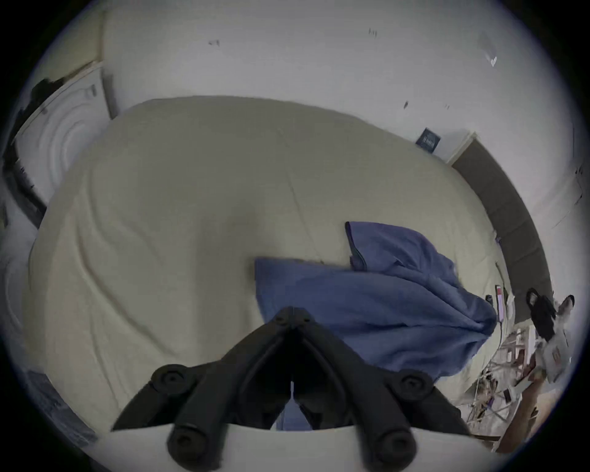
The estimated depth of the point at (194, 185) from the camera is 28.1 centimetres.
Weighing the point at (211, 114) against the point at (413, 243) for camera distance, the nearer is the point at (413, 243).
The segment joining the point at (219, 116) and the point at (282, 320) has a length of 58.3 centimetres.
